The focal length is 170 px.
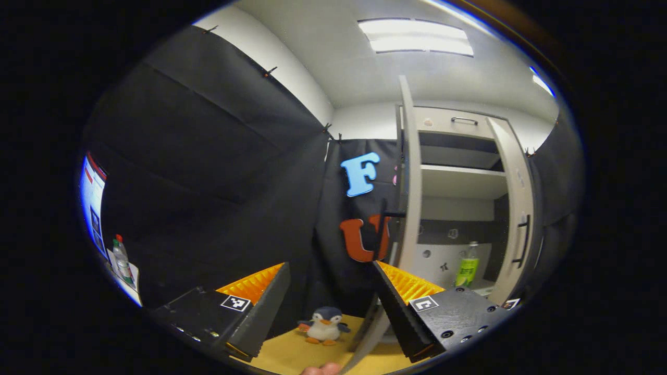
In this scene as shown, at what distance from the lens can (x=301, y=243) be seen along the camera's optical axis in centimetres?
83.2

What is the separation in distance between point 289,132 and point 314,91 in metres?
1.25

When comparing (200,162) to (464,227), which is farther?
(464,227)

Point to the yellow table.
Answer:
(292,354)

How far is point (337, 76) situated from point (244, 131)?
65.24 inches

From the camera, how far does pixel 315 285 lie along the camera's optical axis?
0.77 metres

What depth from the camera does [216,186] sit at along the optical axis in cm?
49.7

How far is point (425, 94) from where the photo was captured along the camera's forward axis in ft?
4.87

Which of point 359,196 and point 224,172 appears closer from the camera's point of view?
point 224,172

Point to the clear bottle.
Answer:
(467, 266)

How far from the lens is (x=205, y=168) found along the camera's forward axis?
45.1cm

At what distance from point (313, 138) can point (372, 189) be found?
530 mm

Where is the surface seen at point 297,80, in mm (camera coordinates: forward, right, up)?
(1349, -359, 1288)

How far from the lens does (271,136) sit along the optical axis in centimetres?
72.1

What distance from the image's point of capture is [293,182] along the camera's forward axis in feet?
2.71

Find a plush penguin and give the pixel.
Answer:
(323,325)

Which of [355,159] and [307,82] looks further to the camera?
[307,82]

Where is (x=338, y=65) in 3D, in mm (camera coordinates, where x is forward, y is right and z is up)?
(1391, 74, 1602)

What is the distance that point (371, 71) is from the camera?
140.0 centimetres

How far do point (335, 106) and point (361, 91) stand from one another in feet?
1.57

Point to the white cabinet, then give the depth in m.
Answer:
(458,182), 0.457 m
